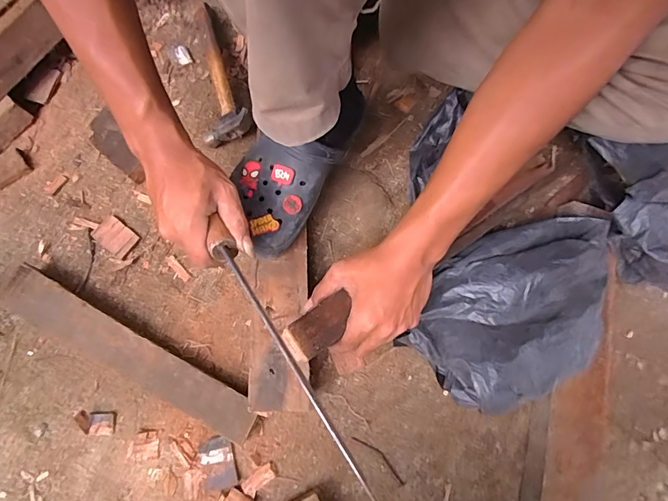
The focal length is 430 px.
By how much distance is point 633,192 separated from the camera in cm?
44.0

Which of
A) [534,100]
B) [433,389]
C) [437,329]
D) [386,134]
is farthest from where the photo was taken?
[386,134]

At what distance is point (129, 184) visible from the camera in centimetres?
57.1

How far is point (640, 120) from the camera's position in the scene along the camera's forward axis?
35.5 centimetres

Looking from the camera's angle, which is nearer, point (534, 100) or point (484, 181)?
point (534, 100)

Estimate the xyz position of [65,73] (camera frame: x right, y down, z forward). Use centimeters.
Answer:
(-42.3, -27.8, 61.6)

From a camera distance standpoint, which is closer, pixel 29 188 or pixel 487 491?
pixel 487 491

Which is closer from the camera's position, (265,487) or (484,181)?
(484,181)

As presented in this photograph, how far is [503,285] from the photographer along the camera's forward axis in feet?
1.58

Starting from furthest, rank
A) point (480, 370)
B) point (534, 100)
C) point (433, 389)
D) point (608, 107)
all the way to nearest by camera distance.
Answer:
1. point (433, 389)
2. point (480, 370)
3. point (608, 107)
4. point (534, 100)

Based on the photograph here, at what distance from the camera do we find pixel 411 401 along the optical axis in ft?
1.72

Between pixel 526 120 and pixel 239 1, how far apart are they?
230 millimetres

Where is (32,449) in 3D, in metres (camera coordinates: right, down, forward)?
(-0.354, 0.231, 0.496)

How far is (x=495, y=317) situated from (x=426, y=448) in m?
0.17

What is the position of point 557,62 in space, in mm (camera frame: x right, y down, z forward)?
(159, -136, 309)

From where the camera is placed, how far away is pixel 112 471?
491 millimetres

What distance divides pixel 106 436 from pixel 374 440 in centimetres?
31.0

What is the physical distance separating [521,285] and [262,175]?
12.09 inches

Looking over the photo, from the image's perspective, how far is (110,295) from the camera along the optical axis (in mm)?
534

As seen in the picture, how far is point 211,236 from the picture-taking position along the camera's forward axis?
384mm

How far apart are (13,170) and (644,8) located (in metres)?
0.71

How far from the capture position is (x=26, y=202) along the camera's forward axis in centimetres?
56.1

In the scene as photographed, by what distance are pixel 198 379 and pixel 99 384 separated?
0.13 m
